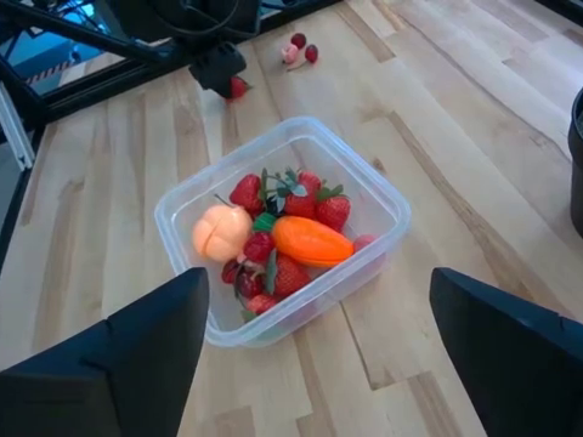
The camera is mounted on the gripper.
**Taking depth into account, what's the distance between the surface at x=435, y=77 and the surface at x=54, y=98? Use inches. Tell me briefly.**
The Euclidean distance from the surface at x=435, y=77 to the surface at x=54, y=98 measures 23.9 inches.

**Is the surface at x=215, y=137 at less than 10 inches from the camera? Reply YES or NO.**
NO

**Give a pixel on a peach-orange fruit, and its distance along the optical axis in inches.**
x=220, y=228, 13.5 inches

